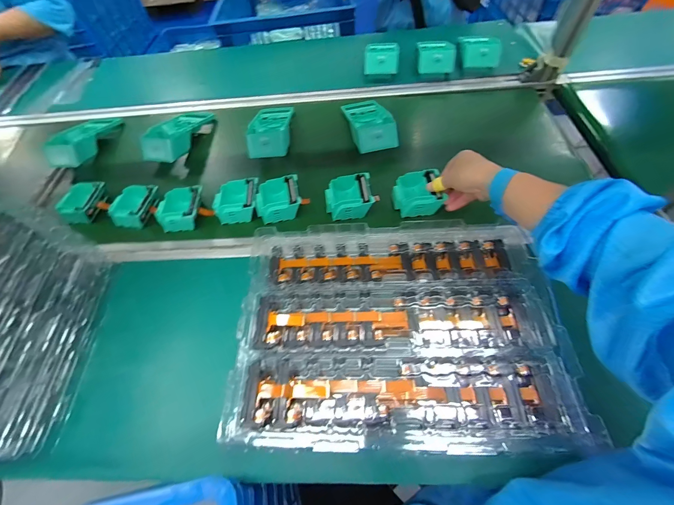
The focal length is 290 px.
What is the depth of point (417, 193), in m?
0.501
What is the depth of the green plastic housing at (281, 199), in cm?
53.2
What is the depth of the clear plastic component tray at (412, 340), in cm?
37.0
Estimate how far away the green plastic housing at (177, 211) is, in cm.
54.0
